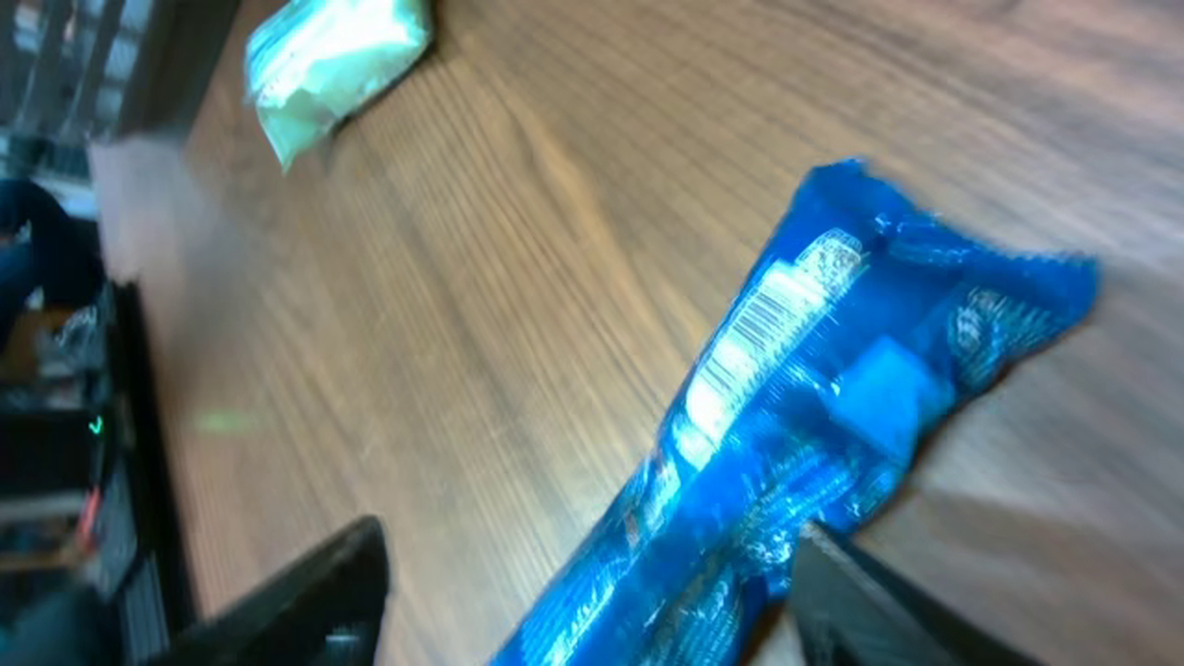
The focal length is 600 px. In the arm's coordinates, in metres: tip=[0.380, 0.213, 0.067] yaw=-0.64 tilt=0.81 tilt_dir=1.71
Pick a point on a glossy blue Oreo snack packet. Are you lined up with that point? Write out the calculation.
Glossy blue Oreo snack packet: pixel (885, 313)
Spot straight below the gripper: (703, 512)
Gap right in the picture ≈ 0.036 m
Gap up in the picture ≈ 0.040 m
Picture right, in the arm's axes = (cos(yaw), sin(yaw)) = (cos(-0.64), sin(-0.64)) = (0.802, -0.597)
Picture up, in the arm's axes = (-sin(yaw), cos(yaw)) = (0.597, 0.802)
Move = gap right × picture right + gap up × picture up = 0.036 × (0.802, -0.597) + 0.040 × (0.597, 0.802) = (0.053, 0.011) m
New position = tip + move = (0.380, 0.213) + (0.053, 0.011) = (0.433, 0.224) m
Length of the move = √(0.053² + 0.011²) = 0.054 m
Lined up (within 0.02 m)? 0.054 ≥ 0.02, so no
